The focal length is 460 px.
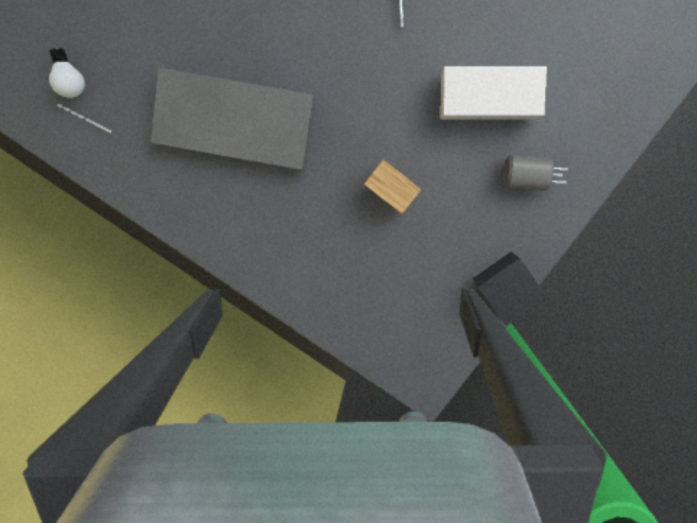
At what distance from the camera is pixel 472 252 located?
0.478 meters

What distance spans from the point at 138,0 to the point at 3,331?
1.767 ft

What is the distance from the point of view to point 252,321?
121.7 centimetres

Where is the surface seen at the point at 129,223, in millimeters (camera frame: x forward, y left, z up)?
(1218, 552, 100)

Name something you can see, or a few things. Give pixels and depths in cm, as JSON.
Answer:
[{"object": "block", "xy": [392, 187], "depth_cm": 43.1}, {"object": "plug", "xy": [529, 172], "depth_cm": 42.7}, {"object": "box", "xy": [233, 119], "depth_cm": 45.7}, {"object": "bulb", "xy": [64, 75], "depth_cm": 46.0}]

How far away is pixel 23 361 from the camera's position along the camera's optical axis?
0.705 meters

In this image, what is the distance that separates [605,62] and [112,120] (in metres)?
0.501

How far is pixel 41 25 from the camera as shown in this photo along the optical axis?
0.481 m

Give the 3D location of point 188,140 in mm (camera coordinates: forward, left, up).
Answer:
(466, 157, 120)

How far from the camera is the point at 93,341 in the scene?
0.821 metres

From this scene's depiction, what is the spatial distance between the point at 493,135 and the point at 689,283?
0.964 metres

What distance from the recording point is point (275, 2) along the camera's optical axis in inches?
17.75

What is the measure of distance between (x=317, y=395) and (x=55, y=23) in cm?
85.5

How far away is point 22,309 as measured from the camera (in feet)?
2.590

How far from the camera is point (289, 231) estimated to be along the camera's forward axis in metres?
0.495
